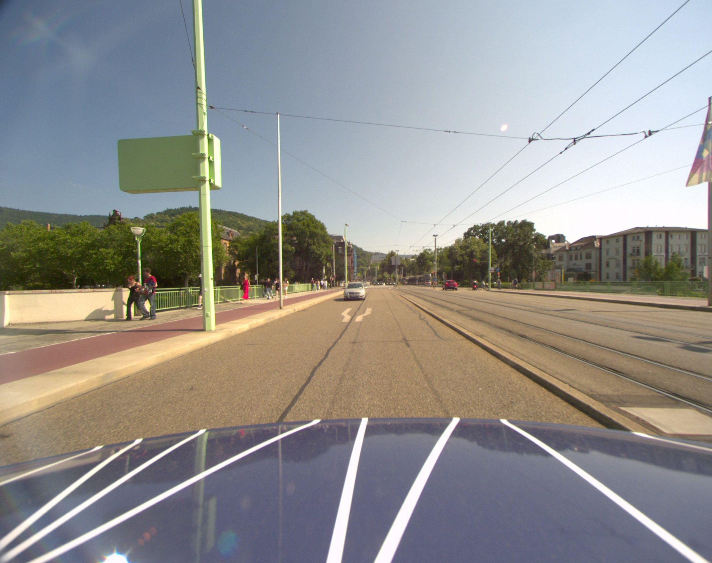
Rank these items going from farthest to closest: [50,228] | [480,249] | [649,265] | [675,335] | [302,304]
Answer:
[480,249], [50,228], [649,265], [302,304], [675,335]

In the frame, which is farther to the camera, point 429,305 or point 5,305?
point 429,305

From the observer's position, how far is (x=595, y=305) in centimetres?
1602

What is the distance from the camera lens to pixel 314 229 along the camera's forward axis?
217 feet

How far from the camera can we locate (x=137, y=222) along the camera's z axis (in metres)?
47.2

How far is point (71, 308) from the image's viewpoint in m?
9.47

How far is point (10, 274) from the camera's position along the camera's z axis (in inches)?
1891

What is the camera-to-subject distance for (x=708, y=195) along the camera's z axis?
12237 millimetres

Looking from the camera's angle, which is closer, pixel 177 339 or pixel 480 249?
pixel 177 339

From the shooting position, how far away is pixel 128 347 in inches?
255

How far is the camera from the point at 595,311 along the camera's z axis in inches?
501

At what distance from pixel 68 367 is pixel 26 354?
74.7 inches

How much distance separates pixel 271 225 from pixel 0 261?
146 feet

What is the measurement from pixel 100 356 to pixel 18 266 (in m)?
68.3

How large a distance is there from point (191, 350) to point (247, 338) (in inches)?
80.9

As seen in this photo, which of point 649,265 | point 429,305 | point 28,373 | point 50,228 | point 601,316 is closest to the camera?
point 28,373

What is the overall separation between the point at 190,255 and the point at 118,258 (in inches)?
391

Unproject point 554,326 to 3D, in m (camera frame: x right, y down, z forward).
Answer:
(6.36, 1.44, 8.38)

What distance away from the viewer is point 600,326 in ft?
26.9

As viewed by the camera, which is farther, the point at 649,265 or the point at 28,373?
the point at 649,265

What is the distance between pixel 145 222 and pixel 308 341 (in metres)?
54.2

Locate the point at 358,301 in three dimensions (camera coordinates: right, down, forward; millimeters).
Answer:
(250, 1577, 21299)

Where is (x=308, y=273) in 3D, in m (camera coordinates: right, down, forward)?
(-12.43, -2.18, 72.61)
